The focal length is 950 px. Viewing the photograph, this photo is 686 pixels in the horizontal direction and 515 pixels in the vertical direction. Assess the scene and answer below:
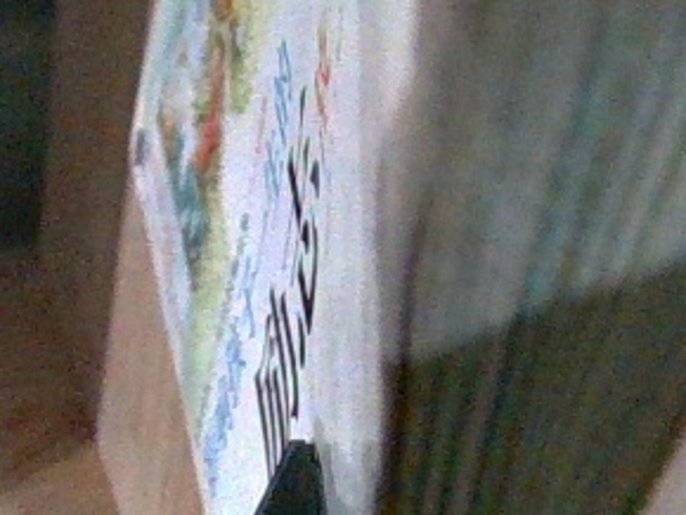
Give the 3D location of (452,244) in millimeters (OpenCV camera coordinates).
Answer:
(6, -1, 54)

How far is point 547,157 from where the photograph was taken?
5.2 cm

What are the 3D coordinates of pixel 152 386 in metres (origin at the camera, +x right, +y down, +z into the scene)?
(-0.062, 0.042, 0.304)

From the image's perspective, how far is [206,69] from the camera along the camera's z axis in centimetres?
19.9

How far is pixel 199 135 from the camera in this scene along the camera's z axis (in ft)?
0.685

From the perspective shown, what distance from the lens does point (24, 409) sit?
15.39 inches

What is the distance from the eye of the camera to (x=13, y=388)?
0.399 meters

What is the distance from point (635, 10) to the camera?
50 millimetres

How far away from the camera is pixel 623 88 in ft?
0.167

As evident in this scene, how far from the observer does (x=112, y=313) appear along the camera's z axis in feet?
1.146

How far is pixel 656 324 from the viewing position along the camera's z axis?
0.055 meters

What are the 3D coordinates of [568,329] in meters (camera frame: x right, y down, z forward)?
(0.013, 0.004, 0.055)
